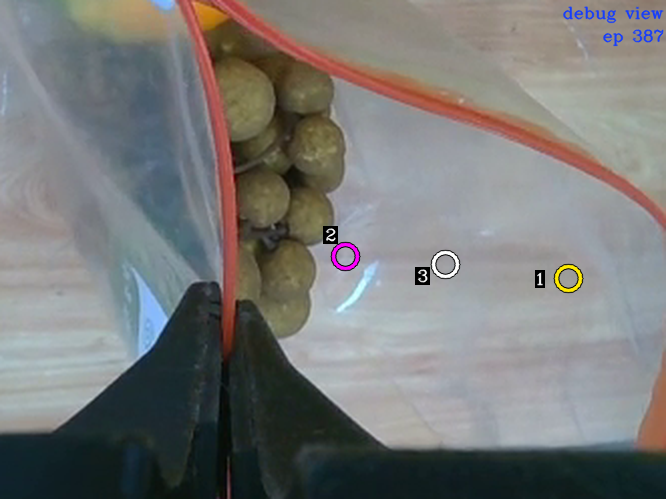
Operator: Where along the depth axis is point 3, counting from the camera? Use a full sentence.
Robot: From the viewpoint of this photo, point 3 is 16.4 in away.
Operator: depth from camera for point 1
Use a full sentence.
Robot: The camera depth at point 1 is 17.5 in.
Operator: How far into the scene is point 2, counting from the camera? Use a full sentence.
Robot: From the lens, point 2 is about 15.7 in away.
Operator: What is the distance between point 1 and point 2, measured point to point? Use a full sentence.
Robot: The segment joining point 1 and point 2 has a length of 5.1 in.
